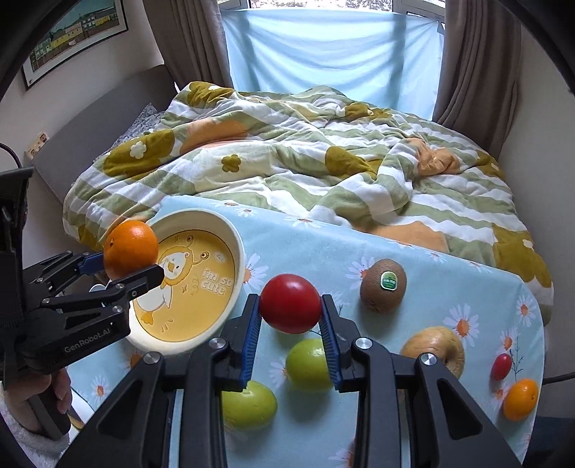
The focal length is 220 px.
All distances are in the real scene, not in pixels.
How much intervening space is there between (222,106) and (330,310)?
92.1 cm

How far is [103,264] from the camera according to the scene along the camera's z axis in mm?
157

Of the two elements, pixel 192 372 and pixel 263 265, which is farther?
pixel 263 265

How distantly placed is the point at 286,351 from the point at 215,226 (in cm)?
18.3

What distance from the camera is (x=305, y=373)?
0.527ft

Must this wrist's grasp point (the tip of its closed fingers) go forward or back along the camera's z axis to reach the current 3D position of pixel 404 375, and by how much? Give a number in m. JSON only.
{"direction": "back", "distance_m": 0.069}

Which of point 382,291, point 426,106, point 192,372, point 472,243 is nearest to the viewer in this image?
point 192,372

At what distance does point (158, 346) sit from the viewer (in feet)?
0.66

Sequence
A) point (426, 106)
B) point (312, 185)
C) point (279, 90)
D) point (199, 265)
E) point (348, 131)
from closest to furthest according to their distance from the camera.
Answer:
point (199, 265) → point (312, 185) → point (348, 131) → point (426, 106) → point (279, 90)

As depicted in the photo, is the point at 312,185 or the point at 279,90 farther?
the point at 279,90

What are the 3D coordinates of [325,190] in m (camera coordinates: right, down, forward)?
(0.104, -0.155, 0.601)

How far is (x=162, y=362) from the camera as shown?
61mm

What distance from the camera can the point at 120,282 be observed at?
12.3 cm

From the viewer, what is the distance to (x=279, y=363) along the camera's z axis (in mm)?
207

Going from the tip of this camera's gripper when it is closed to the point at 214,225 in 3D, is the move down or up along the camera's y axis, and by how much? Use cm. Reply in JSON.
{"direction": "up", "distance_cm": 6.4}

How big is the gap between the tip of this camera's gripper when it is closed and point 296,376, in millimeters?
82

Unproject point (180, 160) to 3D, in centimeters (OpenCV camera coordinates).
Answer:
(-37.7, -30.2, 67.1)

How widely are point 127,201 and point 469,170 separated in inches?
50.52

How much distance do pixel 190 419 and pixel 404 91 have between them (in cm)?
151.3

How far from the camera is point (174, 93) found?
1137 mm

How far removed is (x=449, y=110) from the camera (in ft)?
2.60

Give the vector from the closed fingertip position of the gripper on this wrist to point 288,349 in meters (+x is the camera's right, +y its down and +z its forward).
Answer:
(-0.001, 0.072, 0.086)

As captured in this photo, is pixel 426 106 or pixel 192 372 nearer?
pixel 192 372

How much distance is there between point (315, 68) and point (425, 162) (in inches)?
37.31

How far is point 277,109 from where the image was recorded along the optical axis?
0.76 m

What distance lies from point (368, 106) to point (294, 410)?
1222mm

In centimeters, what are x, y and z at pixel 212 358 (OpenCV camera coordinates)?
(-2.6, 3.9, 6.7)
